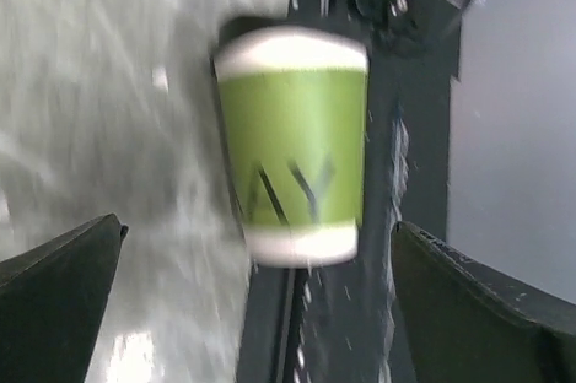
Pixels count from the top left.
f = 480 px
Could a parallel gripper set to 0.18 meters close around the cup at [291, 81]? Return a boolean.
true
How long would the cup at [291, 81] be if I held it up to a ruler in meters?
Approximately 0.118 meters.
